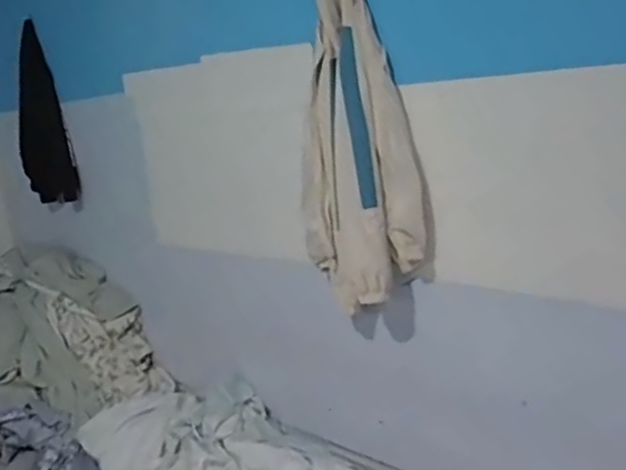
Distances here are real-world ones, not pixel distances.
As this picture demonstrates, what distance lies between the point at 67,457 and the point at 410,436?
48.70 inches

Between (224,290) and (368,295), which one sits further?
(224,290)

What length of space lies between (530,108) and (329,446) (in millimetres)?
1280

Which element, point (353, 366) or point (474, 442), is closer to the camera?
point (474, 442)

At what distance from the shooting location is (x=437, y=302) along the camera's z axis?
1.74m

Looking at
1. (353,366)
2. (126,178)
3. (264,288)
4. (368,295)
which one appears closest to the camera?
(368,295)

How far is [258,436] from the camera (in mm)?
2195

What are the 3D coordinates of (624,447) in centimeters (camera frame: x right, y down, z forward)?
(71.2, 48.8, 154.8)

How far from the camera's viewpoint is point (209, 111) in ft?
7.31

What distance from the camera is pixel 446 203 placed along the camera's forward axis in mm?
1625

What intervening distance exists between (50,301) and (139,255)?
0.43 meters

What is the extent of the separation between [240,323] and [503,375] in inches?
39.96

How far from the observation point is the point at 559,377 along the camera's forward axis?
160.2cm

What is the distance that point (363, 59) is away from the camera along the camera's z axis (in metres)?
1.58

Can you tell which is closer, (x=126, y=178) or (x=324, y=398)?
(x=324, y=398)

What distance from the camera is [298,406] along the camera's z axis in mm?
2253

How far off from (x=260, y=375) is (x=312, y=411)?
24.6 centimetres

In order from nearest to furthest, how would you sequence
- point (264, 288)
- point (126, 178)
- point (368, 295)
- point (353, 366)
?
point (368, 295), point (353, 366), point (264, 288), point (126, 178)

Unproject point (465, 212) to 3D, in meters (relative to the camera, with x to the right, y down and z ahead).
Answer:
(0.369, -0.057, 1.613)

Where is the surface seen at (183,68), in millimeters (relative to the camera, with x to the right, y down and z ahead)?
(-459, -585, 2232)

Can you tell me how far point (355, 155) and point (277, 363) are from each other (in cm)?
96.2

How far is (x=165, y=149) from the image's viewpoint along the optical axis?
7.994 ft

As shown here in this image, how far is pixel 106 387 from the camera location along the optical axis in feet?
8.48
